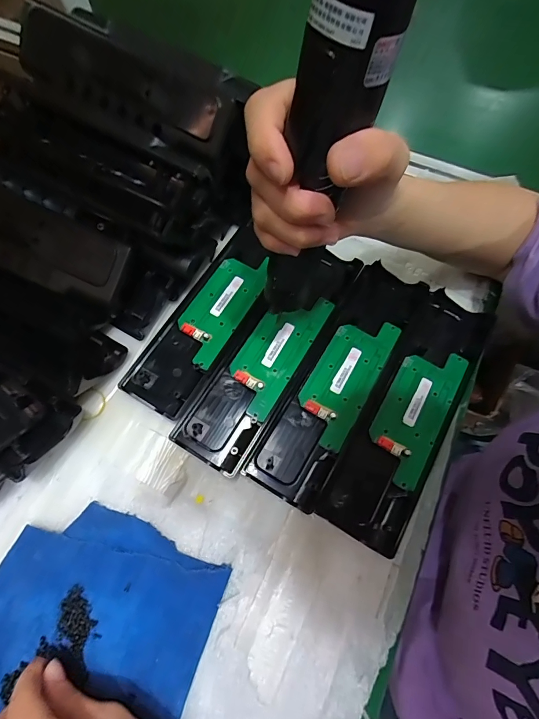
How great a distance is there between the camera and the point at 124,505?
317mm

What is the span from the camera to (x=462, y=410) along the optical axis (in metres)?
0.357

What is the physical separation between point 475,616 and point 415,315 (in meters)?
0.252

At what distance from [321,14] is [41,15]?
39.0 cm

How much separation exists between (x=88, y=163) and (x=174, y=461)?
27.0cm

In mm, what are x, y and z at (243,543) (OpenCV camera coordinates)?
(-22, 150, 312)

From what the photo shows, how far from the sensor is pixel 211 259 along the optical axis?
0.405 m

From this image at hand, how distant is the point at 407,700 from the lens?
0.394 metres

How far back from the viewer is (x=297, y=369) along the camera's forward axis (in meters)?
0.357

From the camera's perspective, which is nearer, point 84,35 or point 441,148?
point 84,35

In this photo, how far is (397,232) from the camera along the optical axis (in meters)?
0.280

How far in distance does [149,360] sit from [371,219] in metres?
0.236

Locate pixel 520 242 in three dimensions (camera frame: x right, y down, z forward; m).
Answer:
(0.215, -0.100, 0.327)

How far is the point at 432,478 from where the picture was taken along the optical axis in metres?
0.334

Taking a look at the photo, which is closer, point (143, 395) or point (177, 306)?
point (143, 395)

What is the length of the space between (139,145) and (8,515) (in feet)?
1.117

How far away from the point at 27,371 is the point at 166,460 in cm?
13.5

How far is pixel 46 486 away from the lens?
32.4cm

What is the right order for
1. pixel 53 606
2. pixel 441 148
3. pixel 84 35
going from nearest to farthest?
pixel 53 606
pixel 84 35
pixel 441 148

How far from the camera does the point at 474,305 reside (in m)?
0.397

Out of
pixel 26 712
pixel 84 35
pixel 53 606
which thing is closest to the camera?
pixel 26 712

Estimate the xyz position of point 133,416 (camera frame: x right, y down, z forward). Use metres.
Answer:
(-0.124, 0.052, 0.349)

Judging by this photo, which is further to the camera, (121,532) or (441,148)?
(441,148)
